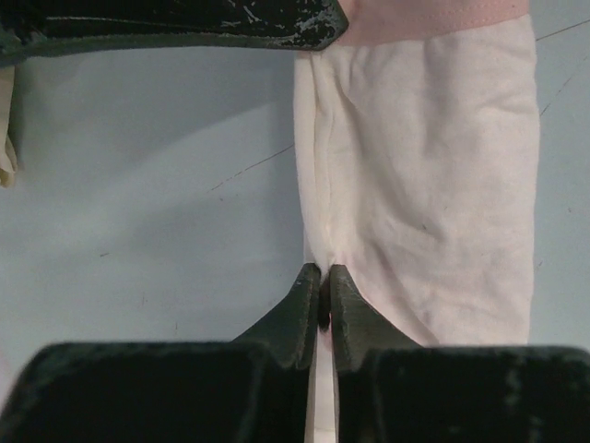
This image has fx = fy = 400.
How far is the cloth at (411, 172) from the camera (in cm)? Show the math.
True span: about 7.9 cm
Endpoints: (298, 172), (536, 172)
Span in pixels = 536 - 298 = 238 px
Distance from the camera = focal length * true span / span in pixels = 400 * 7.9 / 238 = 13.3 cm
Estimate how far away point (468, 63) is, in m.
0.119
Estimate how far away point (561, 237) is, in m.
0.135
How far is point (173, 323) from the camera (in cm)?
24.6
